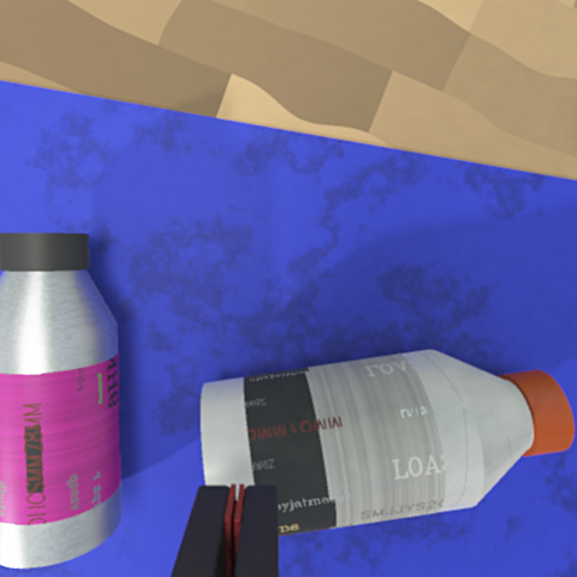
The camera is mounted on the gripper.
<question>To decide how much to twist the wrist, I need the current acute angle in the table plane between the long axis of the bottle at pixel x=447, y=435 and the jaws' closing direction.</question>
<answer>7 degrees</answer>
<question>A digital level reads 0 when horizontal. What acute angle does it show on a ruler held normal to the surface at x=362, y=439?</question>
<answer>66 degrees</answer>
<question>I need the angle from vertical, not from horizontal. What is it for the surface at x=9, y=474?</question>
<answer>79 degrees</answer>
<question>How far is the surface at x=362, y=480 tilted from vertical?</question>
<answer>88 degrees</answer>
